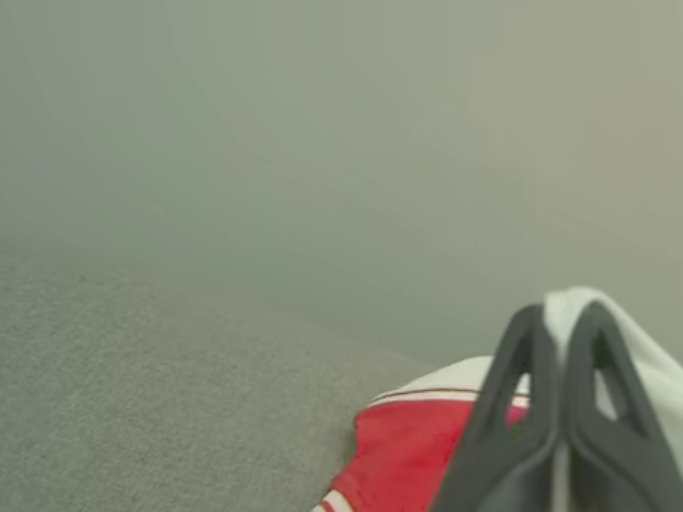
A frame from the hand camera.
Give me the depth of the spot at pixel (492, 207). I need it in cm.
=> It's 73.4 cm away.
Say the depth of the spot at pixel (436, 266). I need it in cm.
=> The spot at pixel (436, 266) sits about 76.6 cm away.
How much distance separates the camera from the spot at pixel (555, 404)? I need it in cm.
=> Depth: 8.1 cm.
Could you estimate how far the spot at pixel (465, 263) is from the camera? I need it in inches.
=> The camera is 29.9 in from the spot at pixel (465, 263).
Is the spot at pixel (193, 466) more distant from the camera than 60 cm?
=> no
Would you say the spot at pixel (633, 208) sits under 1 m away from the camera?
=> yes
